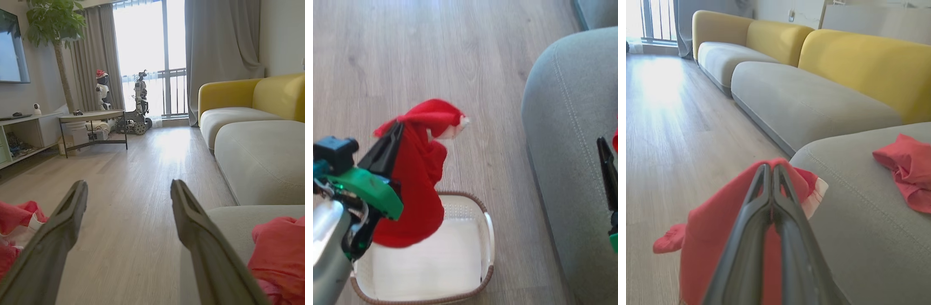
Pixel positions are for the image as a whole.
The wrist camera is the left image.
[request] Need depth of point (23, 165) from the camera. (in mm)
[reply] I'd say 2193 mm.
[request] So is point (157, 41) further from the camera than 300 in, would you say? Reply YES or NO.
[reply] NO
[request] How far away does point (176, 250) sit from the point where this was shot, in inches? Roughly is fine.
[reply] Looks like 35 in.
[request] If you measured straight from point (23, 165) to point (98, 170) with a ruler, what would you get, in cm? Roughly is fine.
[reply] Somewhere around 99 cm.
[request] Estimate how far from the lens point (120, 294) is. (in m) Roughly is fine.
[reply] It's 0.68 m away.
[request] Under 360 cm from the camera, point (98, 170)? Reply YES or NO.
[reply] YES
